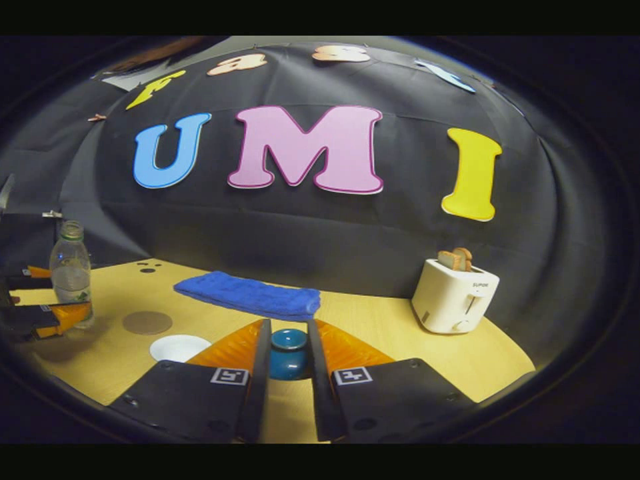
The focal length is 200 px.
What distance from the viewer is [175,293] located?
1.253 feet

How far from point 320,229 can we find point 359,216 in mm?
102

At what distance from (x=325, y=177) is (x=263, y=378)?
0.456m

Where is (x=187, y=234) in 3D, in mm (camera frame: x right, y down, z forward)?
(-402, -28, 524)

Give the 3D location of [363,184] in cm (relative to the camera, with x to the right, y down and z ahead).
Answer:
(10.5, -14.8, 45.1)

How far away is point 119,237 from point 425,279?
1054 millimetres

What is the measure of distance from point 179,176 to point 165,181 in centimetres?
6.6

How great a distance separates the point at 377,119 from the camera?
400 mm

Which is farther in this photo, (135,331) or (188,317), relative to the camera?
(188,317)

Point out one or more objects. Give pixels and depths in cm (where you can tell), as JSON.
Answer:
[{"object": "blue teacup lid", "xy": [288, 353], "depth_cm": 10.7}, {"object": "wooden table", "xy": [393, 334], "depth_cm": 33.3}, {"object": "folded blue towel", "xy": [249, 296], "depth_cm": 42.1}, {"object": "bottle", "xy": [71, 273]}, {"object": "round brown coaster", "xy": [147, 323], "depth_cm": 22.9}, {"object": "white toaster", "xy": [453, 295], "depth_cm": 30.1}]

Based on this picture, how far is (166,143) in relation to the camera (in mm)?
434

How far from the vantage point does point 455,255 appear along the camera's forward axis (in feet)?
1.209

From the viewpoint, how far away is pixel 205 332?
0.268 meters

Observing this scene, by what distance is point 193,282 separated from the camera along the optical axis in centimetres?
43.2

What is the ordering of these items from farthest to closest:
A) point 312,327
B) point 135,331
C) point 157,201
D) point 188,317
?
point 157,201 > point 188,317 > point 135,331 > point 312,327

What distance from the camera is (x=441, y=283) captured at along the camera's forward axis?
331mm

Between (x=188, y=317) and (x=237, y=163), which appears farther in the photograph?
(x=237, y=163)

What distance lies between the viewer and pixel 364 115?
0.400 metres
